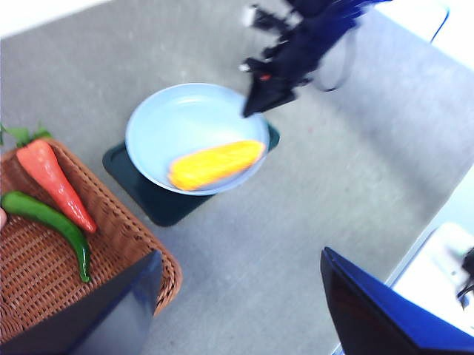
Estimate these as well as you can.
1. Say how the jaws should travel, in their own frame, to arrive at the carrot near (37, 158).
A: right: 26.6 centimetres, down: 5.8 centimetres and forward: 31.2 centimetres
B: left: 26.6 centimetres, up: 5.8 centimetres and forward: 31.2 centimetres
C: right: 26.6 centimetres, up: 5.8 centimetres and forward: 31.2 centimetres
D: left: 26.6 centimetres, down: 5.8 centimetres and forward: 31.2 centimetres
D: left: 26.6 centimetres, down: 5.8 centimetres and forward: 31.2 centimetres
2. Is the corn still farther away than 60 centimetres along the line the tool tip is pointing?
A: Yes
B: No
B: No
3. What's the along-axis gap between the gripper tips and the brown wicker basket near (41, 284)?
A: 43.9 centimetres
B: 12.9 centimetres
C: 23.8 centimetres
C: 23.8 centimetres
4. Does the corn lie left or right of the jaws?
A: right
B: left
B: left
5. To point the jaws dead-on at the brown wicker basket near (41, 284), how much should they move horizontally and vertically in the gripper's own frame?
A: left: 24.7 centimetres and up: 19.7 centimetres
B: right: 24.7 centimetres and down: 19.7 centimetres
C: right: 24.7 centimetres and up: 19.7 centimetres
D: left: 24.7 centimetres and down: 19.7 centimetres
D: left: 24.7 centimetres and down: 19.7 centimetres
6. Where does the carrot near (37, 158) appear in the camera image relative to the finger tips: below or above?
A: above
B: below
A: above
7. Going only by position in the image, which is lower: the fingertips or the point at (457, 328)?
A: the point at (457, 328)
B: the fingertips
A: the point at (457, 328)
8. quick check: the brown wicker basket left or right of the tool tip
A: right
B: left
B: left
